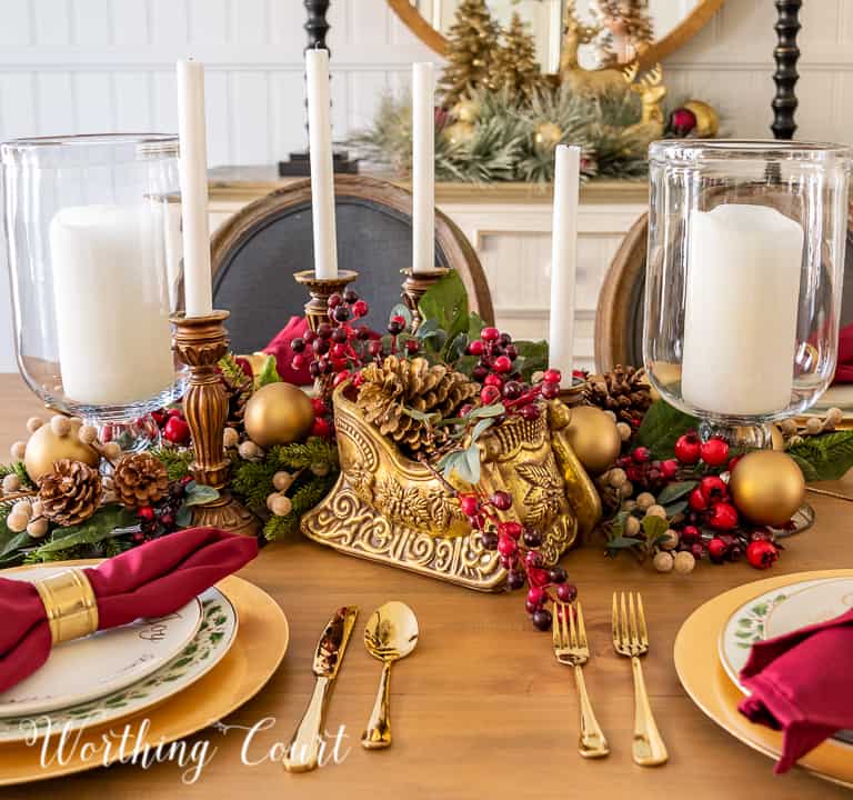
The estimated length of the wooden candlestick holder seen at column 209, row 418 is 0.6 ft.
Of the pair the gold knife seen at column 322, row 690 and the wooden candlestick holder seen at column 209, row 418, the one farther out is the wooden candlestick holder.
